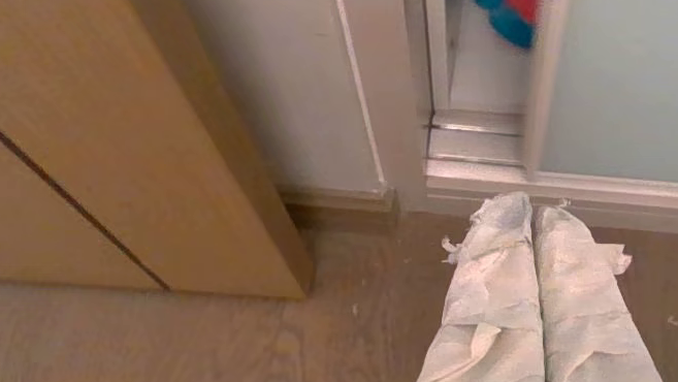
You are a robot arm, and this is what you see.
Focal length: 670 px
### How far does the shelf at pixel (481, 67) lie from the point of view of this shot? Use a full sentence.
The photo places the shelf at pixel (481, 67) at a depth of 30.7 inches.

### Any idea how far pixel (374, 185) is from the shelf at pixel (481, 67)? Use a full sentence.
Taking depth into account, pixel (374, 185) and the shelf at pixel (481, 67) are 7.6 inches apart.

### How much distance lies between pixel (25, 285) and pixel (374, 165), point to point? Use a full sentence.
A string stretched from pixel (25, 285) to pixel (374, 165) would measure 16.7 inches.

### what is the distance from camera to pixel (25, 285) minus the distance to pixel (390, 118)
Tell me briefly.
Relative to pixel (390, 118), pixel (25, 285) is further back by 7.4 inches.

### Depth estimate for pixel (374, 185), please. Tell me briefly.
Measured from the camera, pixel (374, 185) is 28.8 inches away.

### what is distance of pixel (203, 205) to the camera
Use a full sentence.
The distance between the camera and pixel (203, 205) comes out to 22.5 inches.

